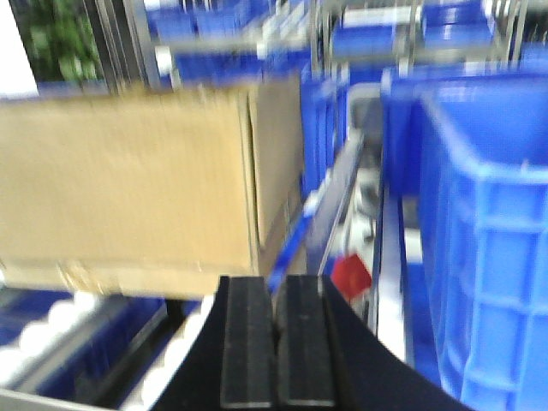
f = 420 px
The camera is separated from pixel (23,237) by 0.44 m.
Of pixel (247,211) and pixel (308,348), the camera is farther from pixel (247,211).
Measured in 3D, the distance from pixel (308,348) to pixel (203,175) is 0.30 m.
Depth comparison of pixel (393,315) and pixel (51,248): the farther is pixel (51,248).
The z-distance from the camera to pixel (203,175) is 0.37 m.
